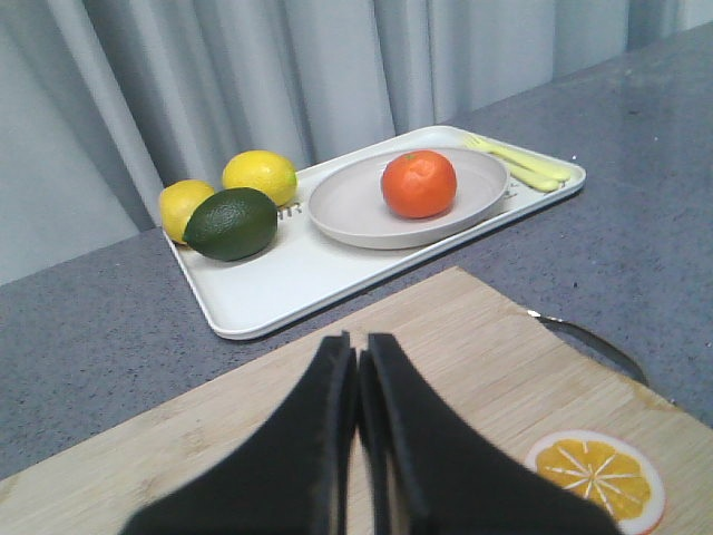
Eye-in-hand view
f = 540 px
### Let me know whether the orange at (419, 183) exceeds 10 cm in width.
No.

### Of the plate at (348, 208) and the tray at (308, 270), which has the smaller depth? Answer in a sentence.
From the camera's viewpoint, the closer of the plate at (348, 208) and the tray at (308, 270) is the tray.

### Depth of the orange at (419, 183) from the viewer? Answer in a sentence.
Looking through the camera, the orange at (419, 183) is about 48.4 cm away.

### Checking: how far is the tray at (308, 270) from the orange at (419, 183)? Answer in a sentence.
Measured point to point, the tray at (308, 270) and the orange at (419, 183) are 12.5 cm apart.

